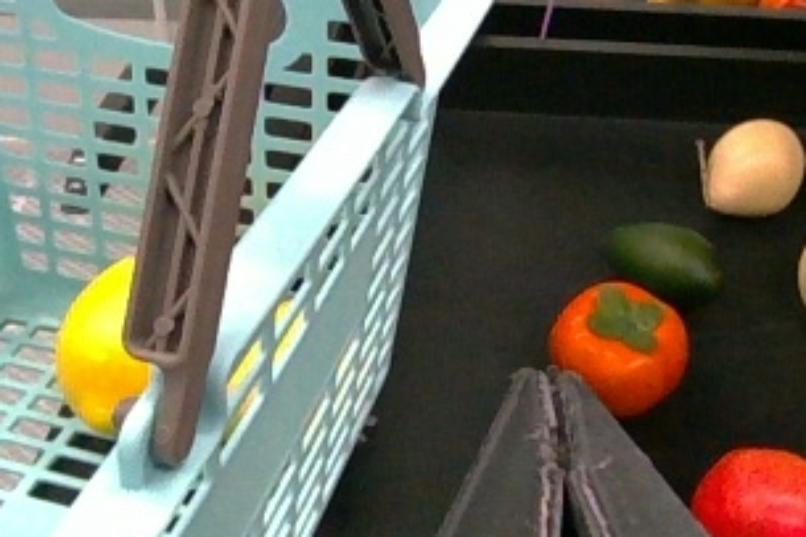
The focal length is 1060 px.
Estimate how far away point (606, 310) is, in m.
0.671
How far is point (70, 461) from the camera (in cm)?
44.2
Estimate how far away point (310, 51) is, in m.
0.428
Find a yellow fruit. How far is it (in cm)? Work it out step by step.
Position in the image: (99, 376)
Opposite edges: (90, 282), (112, 431)
Size in pixels = √((112 - 90)² + (431 - 282)²) = 151 px
Physical size ≈ 6.1 cm
Depth = focal length × physical size / size in pixels = 1060 × 6.1 / 151 = 42.8 cm
